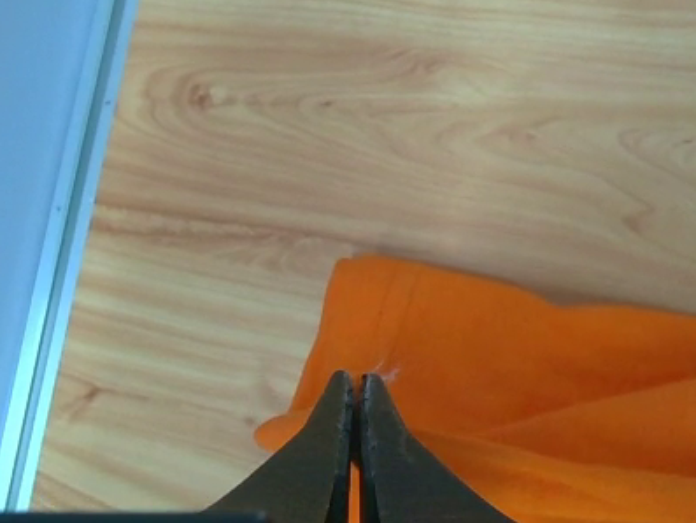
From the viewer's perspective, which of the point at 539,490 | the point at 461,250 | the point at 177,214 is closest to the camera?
the point at 539,490

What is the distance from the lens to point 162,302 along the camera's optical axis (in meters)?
0.263

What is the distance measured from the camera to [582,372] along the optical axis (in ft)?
0.677

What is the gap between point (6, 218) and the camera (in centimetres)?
31.0

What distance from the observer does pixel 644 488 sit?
0.197 m

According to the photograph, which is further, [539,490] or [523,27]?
[523,27]

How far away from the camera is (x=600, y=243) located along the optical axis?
0.221 meters

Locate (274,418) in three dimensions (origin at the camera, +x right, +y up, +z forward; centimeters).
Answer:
(-2.6, -5.7, 24.4)

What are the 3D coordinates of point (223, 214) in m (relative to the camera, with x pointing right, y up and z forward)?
(-0.047, 0.017, 0.259)

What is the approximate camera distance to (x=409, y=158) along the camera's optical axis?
242mm

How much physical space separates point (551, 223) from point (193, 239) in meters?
0.131

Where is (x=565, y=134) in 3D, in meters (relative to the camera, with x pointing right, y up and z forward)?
(0.072, 0.042, 0.228)

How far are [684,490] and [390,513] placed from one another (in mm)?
153

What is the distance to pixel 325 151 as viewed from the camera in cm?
25.1

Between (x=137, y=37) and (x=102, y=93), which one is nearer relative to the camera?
(x=137, y=37)

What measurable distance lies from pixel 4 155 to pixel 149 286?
10.0cm

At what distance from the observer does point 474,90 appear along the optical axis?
0.782 ft

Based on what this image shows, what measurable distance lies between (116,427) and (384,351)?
0.373 feet

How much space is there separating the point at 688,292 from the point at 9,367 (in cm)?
29.5

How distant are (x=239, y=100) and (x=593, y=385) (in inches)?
6.38

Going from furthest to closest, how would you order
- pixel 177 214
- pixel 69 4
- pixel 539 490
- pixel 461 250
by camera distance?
pixel 69 4 > pixel 177 214 > pixel 461 250 > pixel 539 490

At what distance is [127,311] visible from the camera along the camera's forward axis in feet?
0.874

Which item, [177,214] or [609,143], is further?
[177,214]
